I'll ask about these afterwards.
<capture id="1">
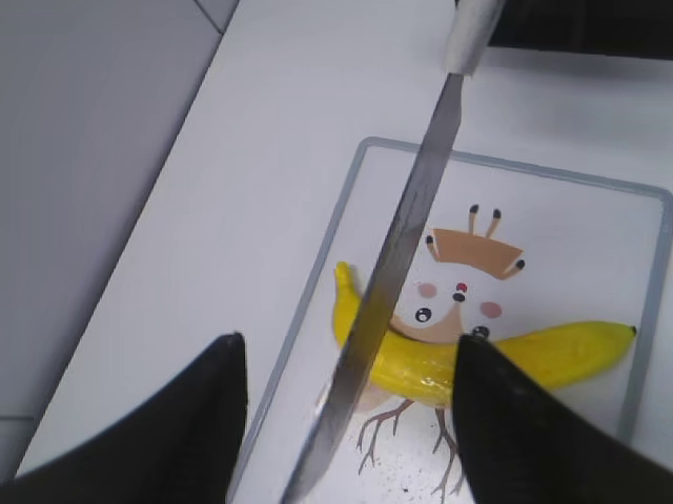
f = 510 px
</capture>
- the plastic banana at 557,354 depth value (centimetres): 29.3
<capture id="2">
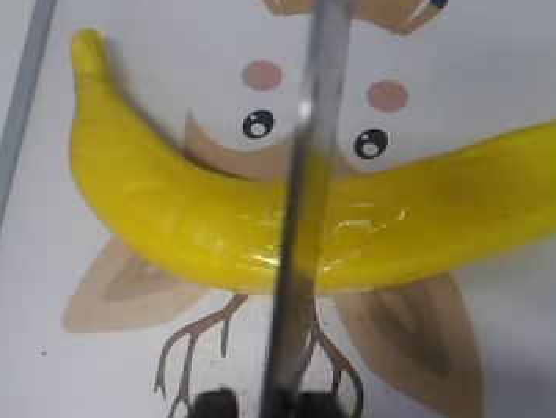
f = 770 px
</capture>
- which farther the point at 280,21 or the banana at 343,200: point at 280,21
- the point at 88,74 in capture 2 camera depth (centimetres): 25.1
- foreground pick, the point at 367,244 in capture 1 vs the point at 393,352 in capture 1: point at 393,352 in capture 1
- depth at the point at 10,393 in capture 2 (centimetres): 26.3
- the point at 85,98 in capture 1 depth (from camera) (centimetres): 40.5
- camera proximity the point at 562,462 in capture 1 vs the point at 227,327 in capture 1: point at 562,462 in capture 1
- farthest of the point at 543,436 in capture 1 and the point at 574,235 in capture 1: point at 574,235 in capture 1
